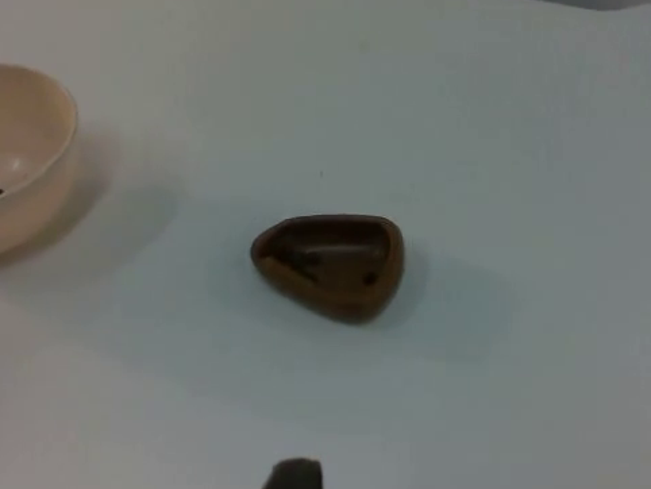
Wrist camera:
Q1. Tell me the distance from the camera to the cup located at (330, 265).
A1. 0.511 m

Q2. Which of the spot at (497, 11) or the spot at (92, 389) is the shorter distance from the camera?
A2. The spot at (92, 389)

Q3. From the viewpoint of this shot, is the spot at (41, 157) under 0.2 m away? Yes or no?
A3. No

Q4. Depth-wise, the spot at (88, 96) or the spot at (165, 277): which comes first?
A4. The spot at (165, 277)

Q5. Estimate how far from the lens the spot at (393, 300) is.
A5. 0.494 m

